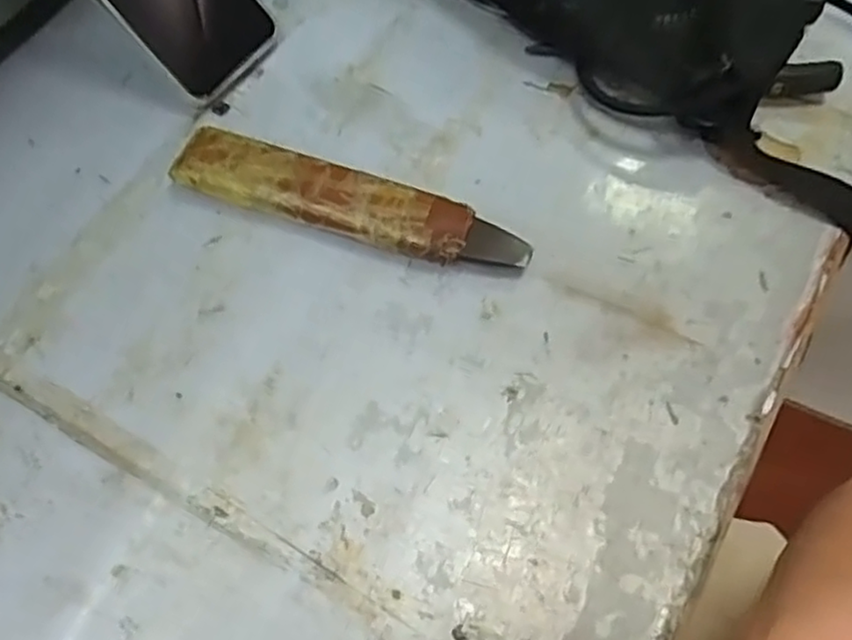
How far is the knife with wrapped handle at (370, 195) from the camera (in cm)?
35.0
